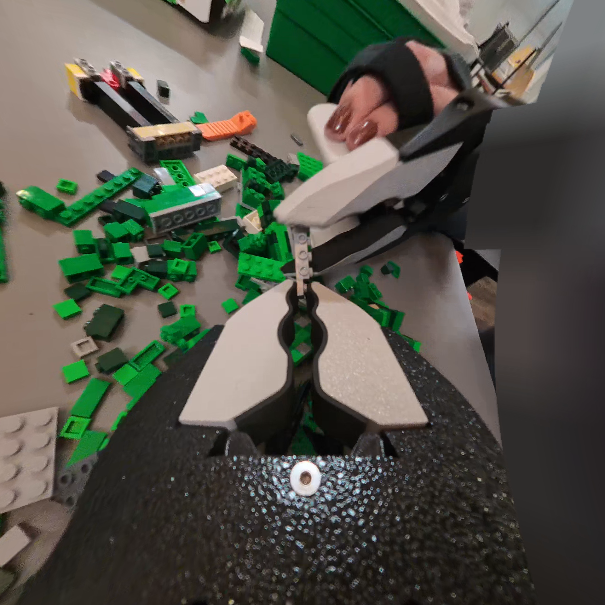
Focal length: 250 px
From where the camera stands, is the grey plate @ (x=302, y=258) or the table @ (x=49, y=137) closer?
The grey plate
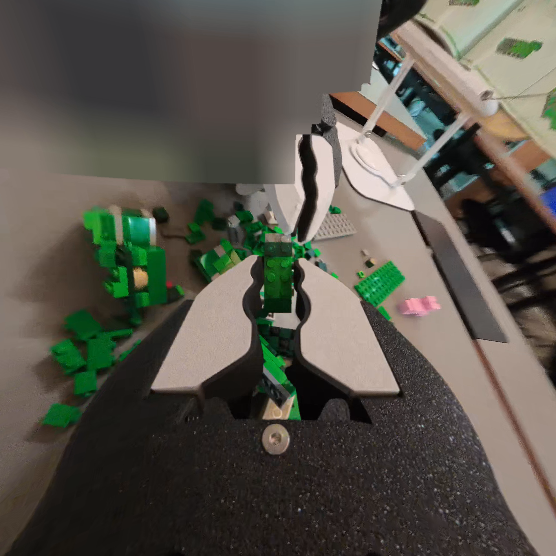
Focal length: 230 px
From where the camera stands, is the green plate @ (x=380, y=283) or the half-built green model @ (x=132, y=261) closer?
The half-built green model
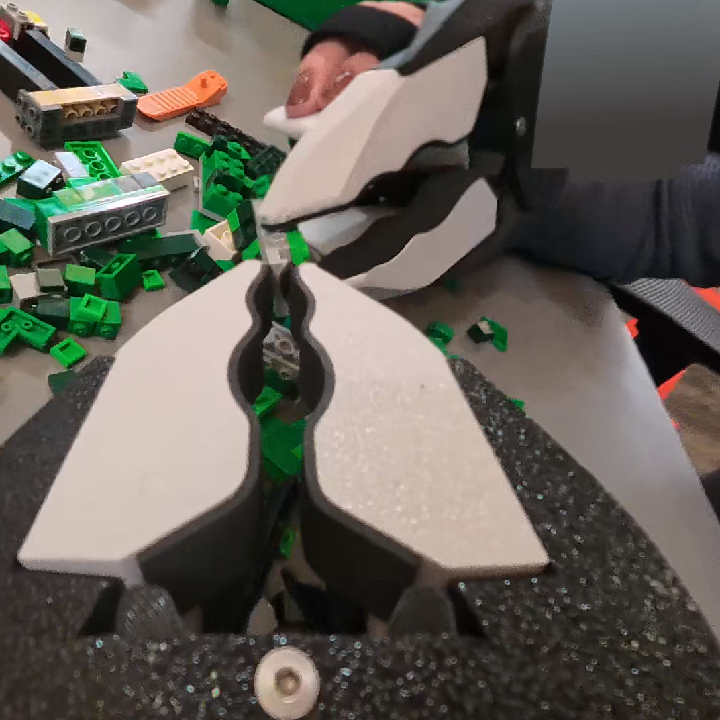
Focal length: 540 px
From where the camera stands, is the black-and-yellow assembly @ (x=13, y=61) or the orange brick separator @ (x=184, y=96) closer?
The black-and-yellow assembly
